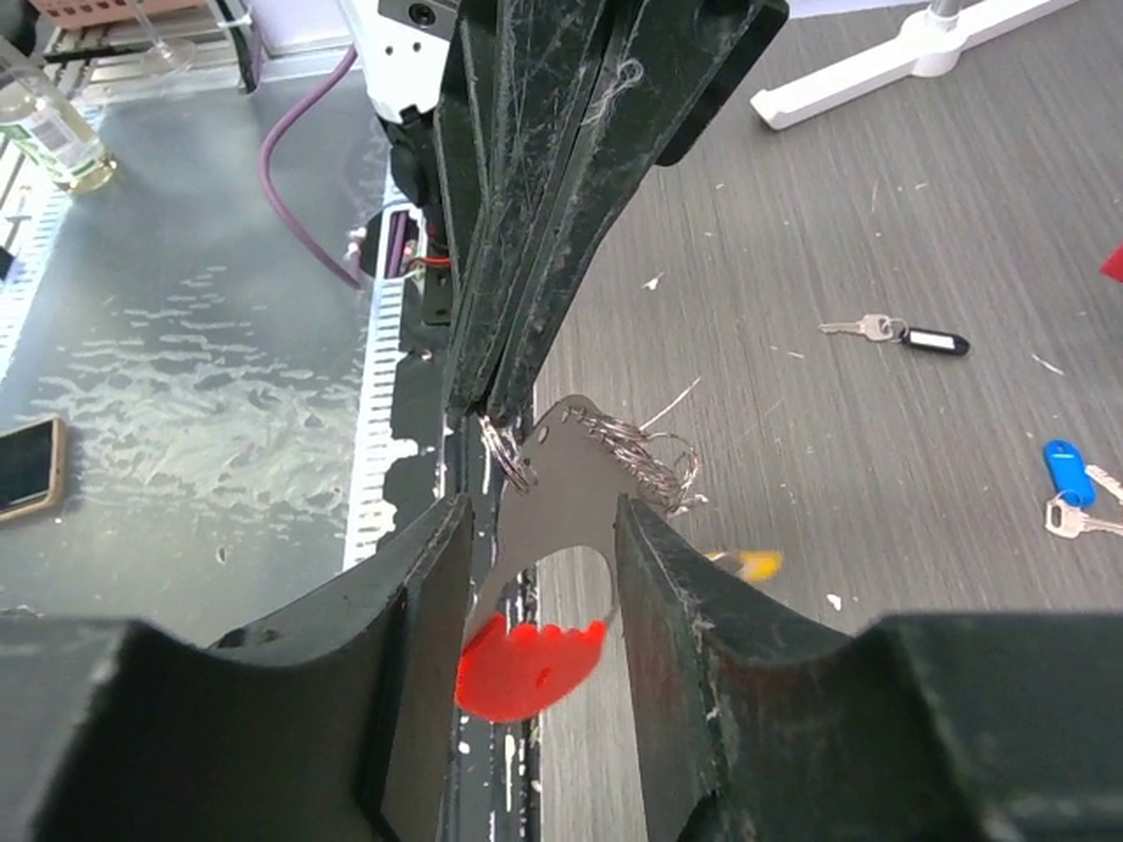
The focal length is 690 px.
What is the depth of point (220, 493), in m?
0.522
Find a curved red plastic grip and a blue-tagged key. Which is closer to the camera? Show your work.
Curved red plastic grip: pixel (509, 665), depth ≈ 19.1 cm
Blue-tagged key: pixel (1074, 486), depth ≈ 44.3 cm
Depths: 19.1 < 44.3
Closer to the camera: curved red plastic grip
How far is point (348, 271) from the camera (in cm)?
60.8
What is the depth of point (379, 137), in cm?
68.4
